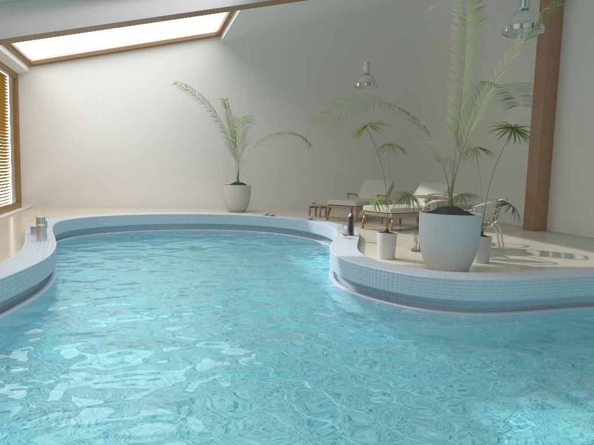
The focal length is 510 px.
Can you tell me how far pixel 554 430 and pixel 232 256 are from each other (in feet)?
17.9

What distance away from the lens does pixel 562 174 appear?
9.62 m

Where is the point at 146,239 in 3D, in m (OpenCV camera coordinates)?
(-2.67, 0.30, 9.12)

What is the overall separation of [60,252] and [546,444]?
273 inches

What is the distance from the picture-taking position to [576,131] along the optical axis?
9.31 metres

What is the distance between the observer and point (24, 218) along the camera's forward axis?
9638 mm

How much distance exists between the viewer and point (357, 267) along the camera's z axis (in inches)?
216

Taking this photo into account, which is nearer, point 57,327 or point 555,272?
point 57,327

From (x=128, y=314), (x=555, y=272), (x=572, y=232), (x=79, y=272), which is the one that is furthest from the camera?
(x=572, y=232)

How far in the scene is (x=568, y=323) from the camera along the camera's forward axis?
4675 mm

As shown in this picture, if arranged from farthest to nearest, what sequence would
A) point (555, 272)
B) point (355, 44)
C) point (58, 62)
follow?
1. point (355, 44)
2. point (58, 62)
3. point (555, 272)

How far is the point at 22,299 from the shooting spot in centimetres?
494

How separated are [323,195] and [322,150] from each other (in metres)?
1.21

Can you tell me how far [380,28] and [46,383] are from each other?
13.0 metres

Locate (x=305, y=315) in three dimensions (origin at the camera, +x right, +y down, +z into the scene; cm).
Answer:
(8, 85, 469)

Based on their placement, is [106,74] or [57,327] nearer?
[57,327]

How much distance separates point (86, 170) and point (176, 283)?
7.57 meters

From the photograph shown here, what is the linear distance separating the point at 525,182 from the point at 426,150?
407 cm

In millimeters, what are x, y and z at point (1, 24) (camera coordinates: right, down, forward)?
(-4053, -2717, 7055)

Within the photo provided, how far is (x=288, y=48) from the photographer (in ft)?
43.3

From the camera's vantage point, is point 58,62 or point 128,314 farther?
point 58,62

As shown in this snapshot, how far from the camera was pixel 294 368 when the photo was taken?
3444 millimetres

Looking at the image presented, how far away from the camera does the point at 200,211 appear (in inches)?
480
